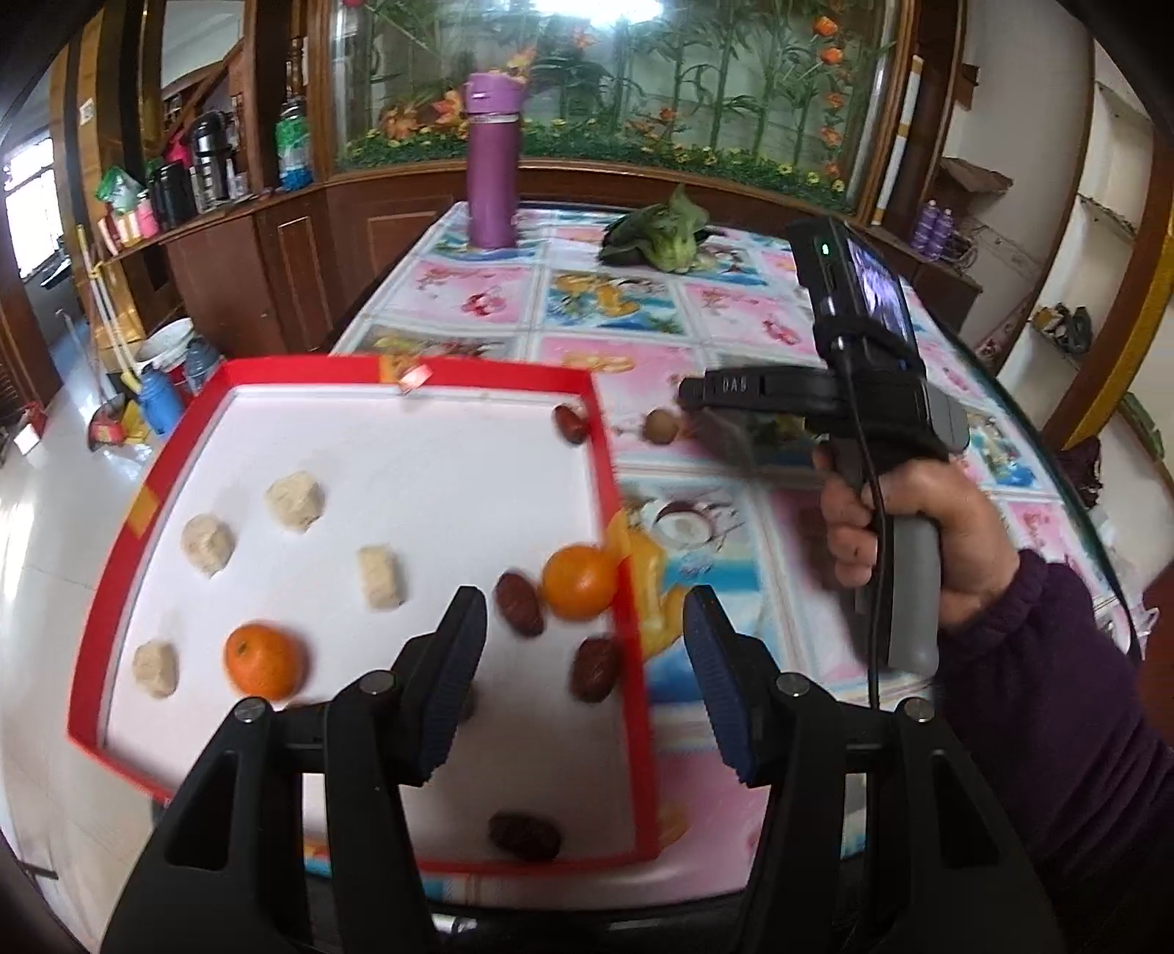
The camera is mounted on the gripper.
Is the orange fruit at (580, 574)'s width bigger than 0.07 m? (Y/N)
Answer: N
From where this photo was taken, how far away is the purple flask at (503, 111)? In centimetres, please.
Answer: I'd say 36.1 cm.
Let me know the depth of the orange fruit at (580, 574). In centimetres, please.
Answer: I'd say 18.1 cm.
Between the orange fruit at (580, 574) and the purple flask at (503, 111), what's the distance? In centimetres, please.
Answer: I get 48.5 cm.
